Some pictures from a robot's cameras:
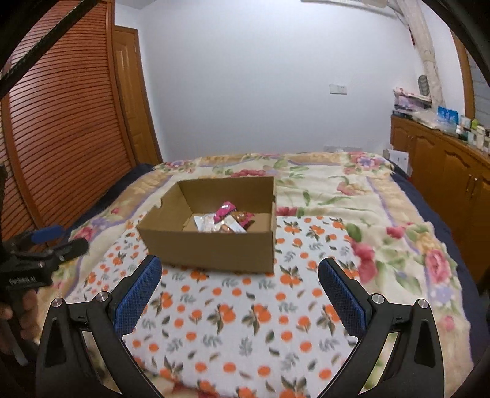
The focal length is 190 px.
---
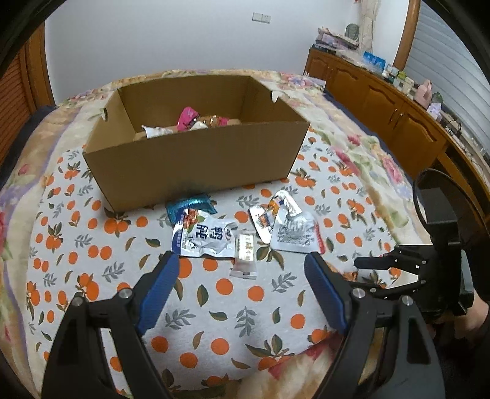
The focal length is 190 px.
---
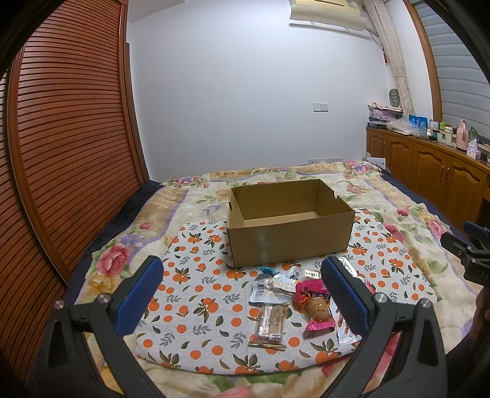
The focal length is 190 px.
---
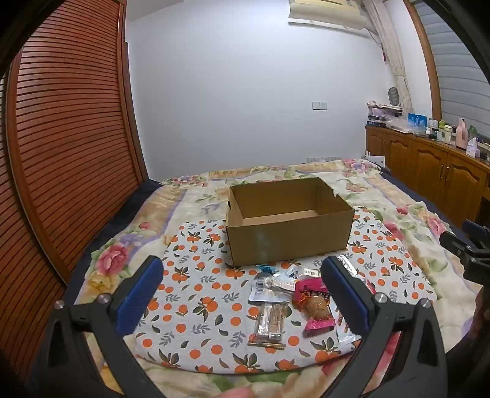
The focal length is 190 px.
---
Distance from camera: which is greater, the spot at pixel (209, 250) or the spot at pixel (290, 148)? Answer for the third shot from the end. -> The spot at pixel (290, 148).
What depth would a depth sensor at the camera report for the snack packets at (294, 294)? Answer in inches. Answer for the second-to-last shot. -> 13.4 in.
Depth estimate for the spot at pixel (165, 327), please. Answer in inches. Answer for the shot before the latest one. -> 11.9 in.
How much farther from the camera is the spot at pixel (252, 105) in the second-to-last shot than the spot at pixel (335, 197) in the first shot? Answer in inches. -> 41.2 in.
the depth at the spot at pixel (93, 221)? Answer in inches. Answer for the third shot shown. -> 22.9 in.
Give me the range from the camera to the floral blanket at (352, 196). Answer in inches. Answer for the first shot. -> 25.0 in.
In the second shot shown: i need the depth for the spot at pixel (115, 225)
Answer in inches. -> 9.4 in.
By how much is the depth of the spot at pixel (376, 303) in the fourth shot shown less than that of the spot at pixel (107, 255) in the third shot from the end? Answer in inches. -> 5.8 in.
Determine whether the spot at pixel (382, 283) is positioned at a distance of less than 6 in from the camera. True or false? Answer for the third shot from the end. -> False.
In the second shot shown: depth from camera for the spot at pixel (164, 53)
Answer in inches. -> 43.5 in.
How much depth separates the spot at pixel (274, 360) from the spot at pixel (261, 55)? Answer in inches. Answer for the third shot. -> 47.8 in.
